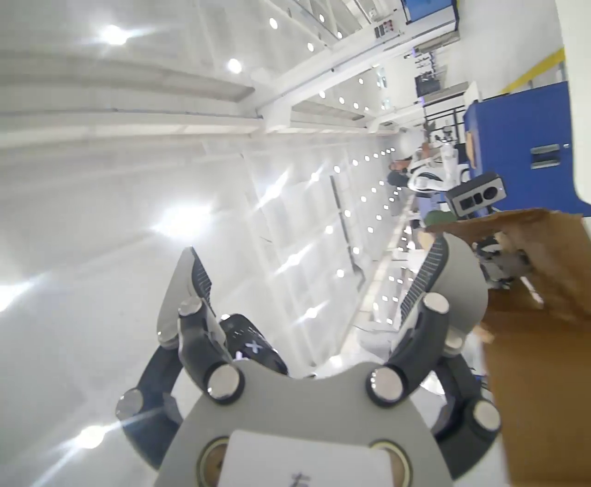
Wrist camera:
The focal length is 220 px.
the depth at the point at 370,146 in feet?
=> 24.9 ft
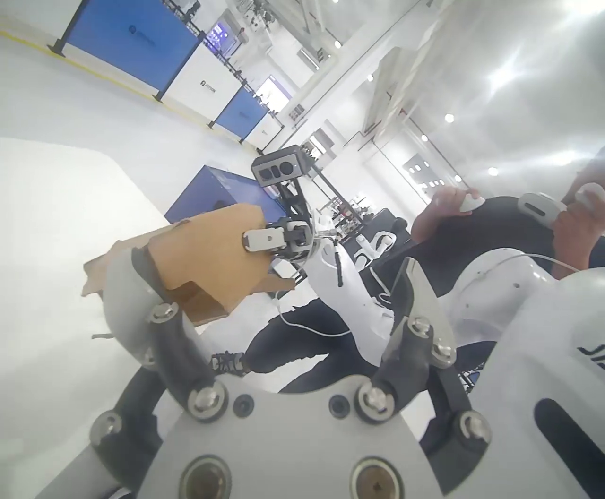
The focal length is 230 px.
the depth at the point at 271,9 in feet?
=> 16.1 ft
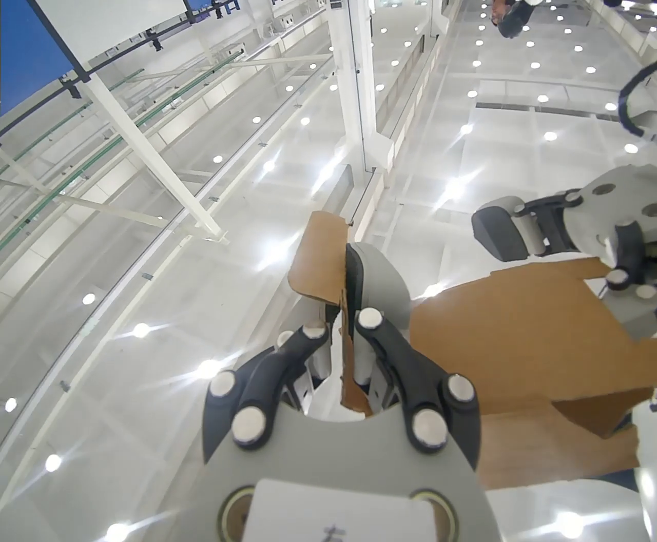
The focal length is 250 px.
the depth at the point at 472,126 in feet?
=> 16.8 ft
